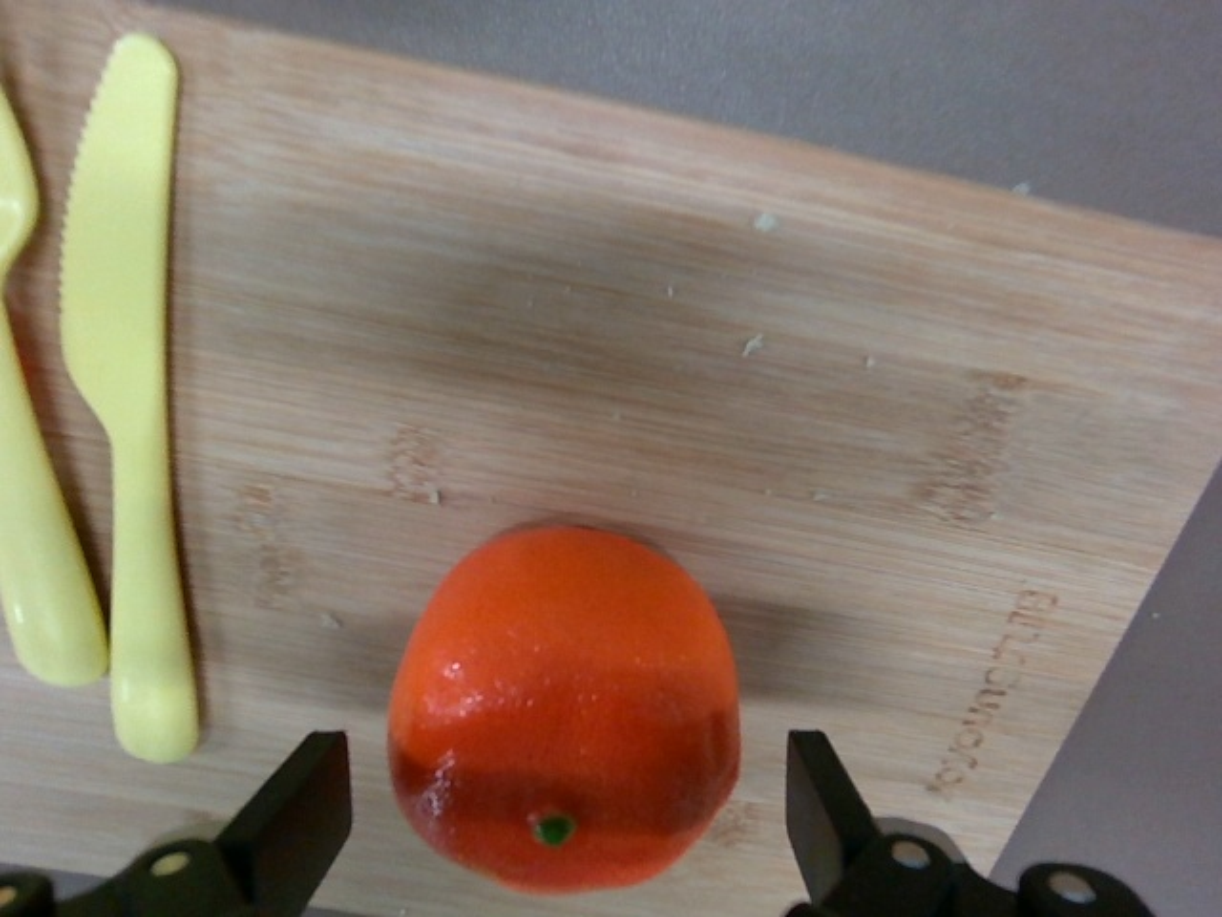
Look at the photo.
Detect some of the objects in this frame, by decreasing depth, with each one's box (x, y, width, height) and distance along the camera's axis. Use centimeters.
yellow plastic knife: [0, 90, 107, 596]; 18.0 cm
wooden cutting board: [0, 0, 1222, 917]; 16.5 cm
yellow plastic knife: [61, 34, 138, 728]; 14.6 cm
orange fruit: [388, 527, 351, 365]; 13.3 cm

